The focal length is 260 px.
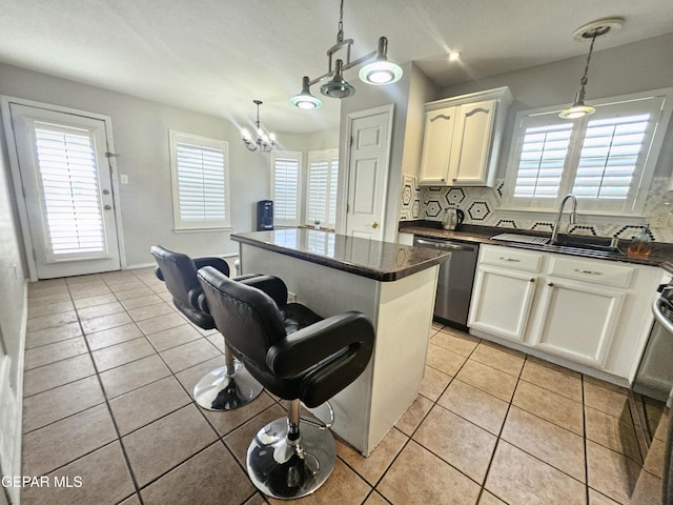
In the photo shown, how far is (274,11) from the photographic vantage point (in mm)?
1868

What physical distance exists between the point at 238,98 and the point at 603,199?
4.13 metres

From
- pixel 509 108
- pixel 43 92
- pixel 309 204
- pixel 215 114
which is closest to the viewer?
pixel 509 108

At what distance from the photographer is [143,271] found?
379 centimetres

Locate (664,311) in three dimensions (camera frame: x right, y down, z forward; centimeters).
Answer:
(146, 26, 117)

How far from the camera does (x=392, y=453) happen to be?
1.27 metres

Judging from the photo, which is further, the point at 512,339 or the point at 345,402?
the point at 512,339

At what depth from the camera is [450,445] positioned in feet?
4.34

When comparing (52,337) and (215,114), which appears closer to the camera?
(52,337)

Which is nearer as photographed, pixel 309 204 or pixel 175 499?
pixel 175 499

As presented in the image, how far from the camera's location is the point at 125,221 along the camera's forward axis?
3.76 m

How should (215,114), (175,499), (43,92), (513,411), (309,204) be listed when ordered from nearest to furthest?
(175,499) → (513,411) → (43,92) → (215,114) → (309,204)

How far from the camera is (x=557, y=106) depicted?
232 centimetres

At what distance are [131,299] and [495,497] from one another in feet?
11.3

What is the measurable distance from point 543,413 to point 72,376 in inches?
115

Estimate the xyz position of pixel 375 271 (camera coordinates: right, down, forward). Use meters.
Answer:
(0.15, 0.07, 1.01)

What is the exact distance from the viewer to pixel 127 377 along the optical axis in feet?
5.59

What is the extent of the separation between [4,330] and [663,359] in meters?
3.37

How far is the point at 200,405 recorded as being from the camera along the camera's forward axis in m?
1.50

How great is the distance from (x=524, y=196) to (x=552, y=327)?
126cm

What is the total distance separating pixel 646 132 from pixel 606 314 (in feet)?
4.74

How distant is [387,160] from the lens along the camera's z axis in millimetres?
2648

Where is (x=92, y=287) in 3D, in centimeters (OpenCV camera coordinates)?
(-291, 42, 314)
